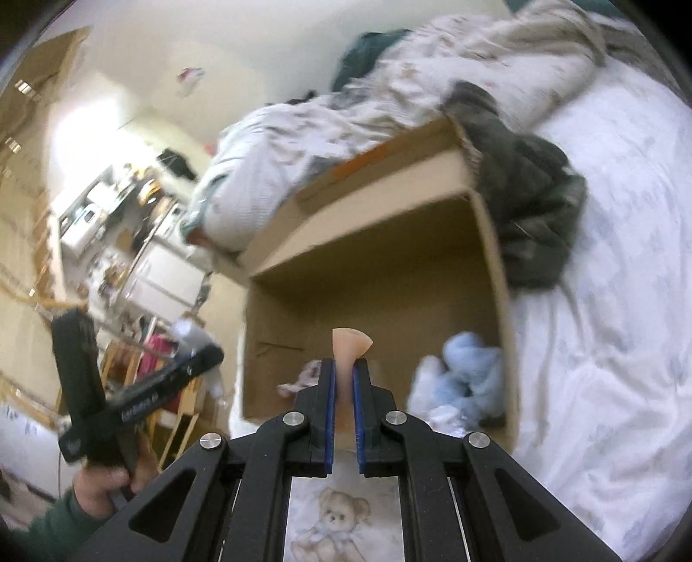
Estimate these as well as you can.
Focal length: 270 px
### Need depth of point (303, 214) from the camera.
44 centimetres

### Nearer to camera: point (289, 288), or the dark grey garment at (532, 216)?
the dark grey garment at (532, 216)

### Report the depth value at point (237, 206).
56 centimetres

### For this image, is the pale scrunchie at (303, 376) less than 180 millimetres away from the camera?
nope

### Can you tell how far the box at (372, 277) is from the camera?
33 centimetres

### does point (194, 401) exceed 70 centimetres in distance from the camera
yep

